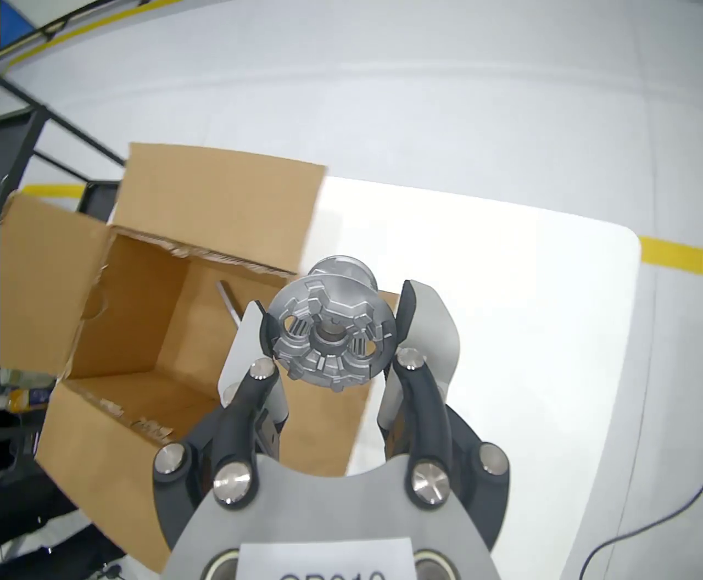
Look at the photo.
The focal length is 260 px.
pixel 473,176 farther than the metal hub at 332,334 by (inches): 36.0
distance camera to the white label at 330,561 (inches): 1.8
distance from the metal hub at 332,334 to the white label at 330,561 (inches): 3.0
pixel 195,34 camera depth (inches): 61.5
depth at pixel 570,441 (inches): 13.0
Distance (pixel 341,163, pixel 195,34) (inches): 58.9
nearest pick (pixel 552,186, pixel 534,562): pixel 534,562
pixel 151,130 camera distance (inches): 55.8
